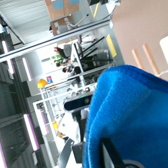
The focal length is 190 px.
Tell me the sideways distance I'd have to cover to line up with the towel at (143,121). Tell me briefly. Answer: Roughly 7.7 cm to the right for the towel at (143,121).
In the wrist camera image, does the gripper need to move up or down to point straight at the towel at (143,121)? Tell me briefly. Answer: Up, in its own frame.
